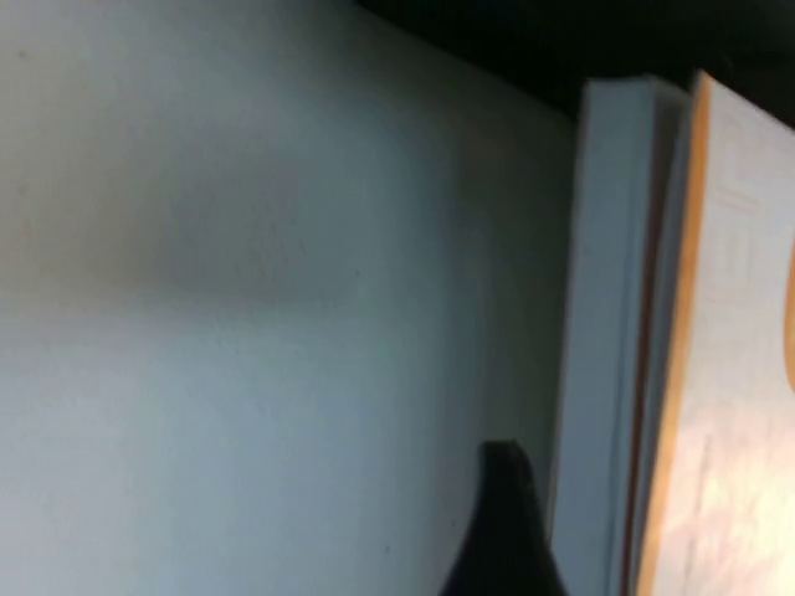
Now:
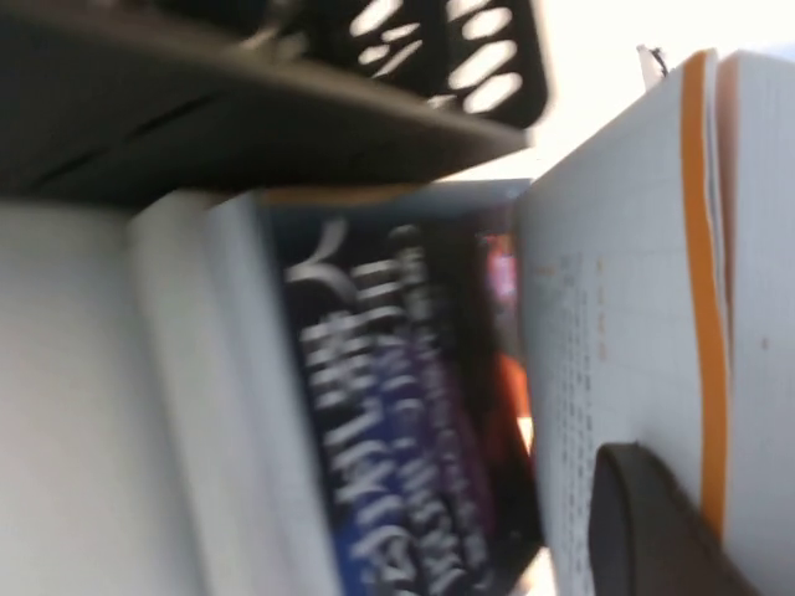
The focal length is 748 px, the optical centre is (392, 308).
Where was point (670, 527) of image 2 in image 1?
on the gripper
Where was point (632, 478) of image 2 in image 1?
on the gripper
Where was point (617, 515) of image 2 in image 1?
on the gripper
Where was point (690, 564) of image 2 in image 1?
on the gripper
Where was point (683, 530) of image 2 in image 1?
on the gripper
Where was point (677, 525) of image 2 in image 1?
on the gripper
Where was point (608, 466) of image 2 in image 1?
on the gripper
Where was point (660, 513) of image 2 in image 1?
on the gripper
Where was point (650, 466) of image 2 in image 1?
on the gripper
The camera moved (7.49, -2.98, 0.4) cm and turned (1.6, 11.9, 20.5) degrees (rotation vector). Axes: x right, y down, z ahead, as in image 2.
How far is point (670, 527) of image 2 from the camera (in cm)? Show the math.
Same point in image 1: it moves with the camera, so can't triangulate
Depth by eye ≈ 8.5 cm
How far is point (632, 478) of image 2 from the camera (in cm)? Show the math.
Same point in image 1: it moves with the camera, so can't triangulate
Depth by eye ≈ 9.7 cm
